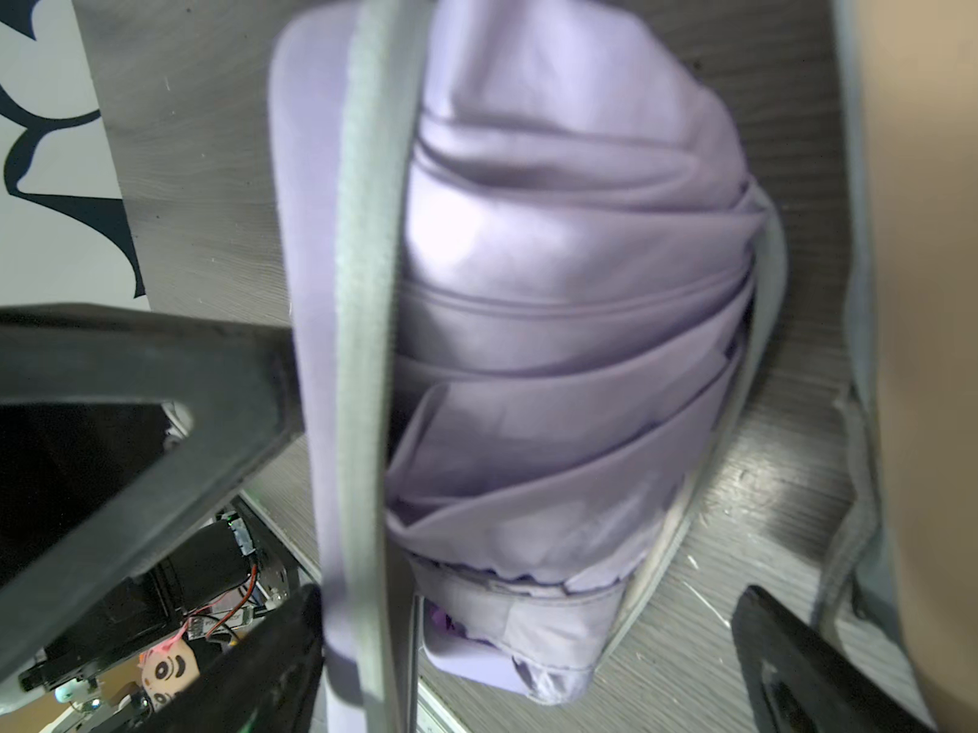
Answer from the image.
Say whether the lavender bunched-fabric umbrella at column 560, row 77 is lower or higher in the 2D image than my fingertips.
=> In the 2D image, the lavender bunched-fabric umbrella at column 560, row 77 appears higher than the fingertips.
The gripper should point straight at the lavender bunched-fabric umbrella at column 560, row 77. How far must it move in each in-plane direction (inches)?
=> 0.1 inches to the right and 3.8 inches up should do it.
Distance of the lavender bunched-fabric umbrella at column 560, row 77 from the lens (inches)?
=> 2.0 inches or so.
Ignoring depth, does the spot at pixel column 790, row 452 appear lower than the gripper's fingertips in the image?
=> No.
